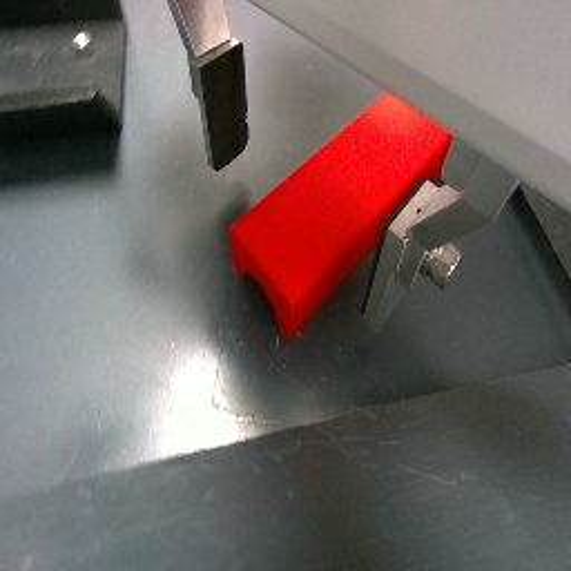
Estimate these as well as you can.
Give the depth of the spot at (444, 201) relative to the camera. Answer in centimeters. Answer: 9.9 cm
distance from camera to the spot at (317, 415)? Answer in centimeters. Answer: 13.8 cm
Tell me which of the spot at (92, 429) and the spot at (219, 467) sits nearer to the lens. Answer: the spot at (219, 467)
